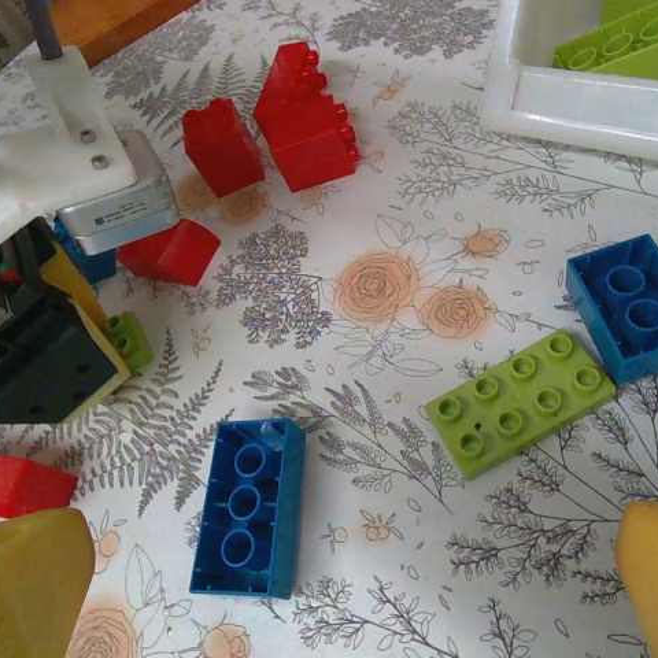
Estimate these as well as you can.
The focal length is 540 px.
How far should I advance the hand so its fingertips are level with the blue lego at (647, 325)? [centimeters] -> 10.9 cm
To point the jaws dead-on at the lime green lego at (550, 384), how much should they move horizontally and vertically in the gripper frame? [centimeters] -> right by 7.5 cm; down by 3.1 cm
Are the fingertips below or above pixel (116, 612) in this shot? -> above
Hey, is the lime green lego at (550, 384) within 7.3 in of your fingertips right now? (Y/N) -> Y
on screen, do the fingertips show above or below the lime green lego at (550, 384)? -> below
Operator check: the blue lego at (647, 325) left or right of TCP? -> right
